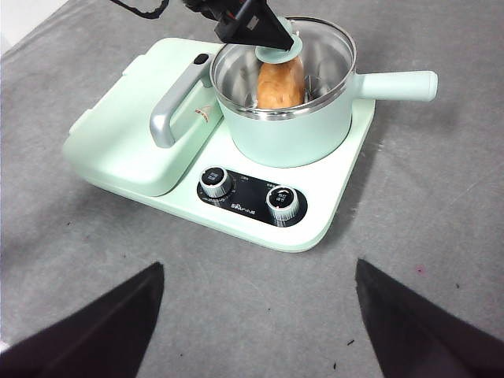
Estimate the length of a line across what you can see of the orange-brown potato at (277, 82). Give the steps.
Actual span ≈ 5.1 cm
Edge pixels: (257, 84), (303, 81)
Apparent span = √((303 − 257)² + (84 − 81)²) = 46 px
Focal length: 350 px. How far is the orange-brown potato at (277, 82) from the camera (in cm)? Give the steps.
Distance from the camera = focal length × actual span ÷ apparent span = 350 × 5.1 ÷ 46 = 38.8 cm
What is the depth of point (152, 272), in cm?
11.2
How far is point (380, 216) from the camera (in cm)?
41.9
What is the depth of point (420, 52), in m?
0.56
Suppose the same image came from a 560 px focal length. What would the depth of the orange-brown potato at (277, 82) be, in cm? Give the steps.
Distance from the camera = focal length × actual span ÷ apparent span = 560 × 5.1 ÷ 46 = 62.1 cm
